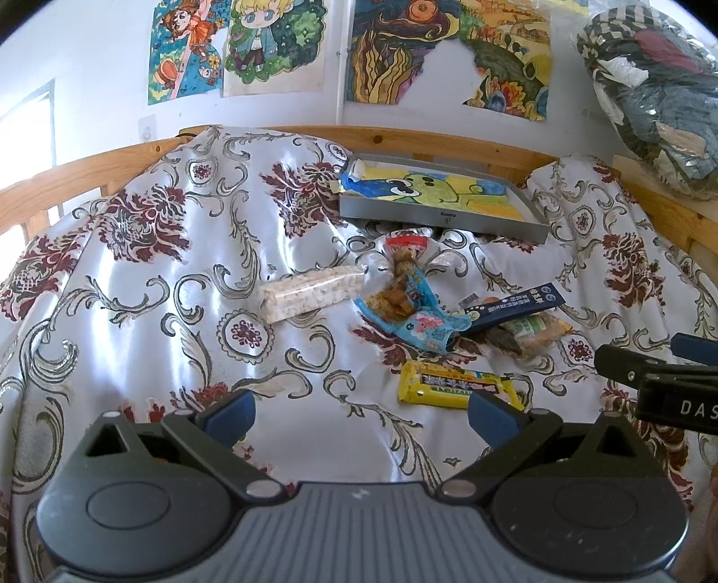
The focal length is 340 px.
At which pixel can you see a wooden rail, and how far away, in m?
(447,141), 0.667 m

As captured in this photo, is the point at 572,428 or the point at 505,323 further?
the point at 505,323

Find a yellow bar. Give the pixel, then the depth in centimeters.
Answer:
(453, 386), 26.7 centimeters

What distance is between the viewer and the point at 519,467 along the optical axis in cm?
6.4

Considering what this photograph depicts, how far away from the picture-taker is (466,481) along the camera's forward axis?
0.200ft

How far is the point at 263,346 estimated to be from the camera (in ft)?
1.022

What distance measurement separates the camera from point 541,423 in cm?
8.2

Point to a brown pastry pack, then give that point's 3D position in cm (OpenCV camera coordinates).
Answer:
[534,334], at (18.4, 2.5, 32.2)

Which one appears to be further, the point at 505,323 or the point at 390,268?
the point at 390,268

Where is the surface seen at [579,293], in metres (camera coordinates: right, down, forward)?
(0.327, -0.028, 0.425)

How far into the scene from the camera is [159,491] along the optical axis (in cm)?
5.1

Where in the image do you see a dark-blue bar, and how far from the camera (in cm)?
(516, 307), 33.9 cm

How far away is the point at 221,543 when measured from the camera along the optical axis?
0.138 feet

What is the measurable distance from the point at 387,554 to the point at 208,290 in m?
0.340

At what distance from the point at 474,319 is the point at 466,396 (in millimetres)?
116

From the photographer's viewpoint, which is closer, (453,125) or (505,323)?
(505,323)

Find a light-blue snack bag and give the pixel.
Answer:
[411,314]

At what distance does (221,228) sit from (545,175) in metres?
0.643

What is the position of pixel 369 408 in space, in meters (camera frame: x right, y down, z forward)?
(0.005, 0.073, 0.245)

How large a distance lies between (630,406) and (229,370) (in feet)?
1.216

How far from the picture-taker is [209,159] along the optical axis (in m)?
0.480

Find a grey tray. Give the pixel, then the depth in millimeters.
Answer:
(442,218), 478 millimeters

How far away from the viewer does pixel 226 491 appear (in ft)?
0.184
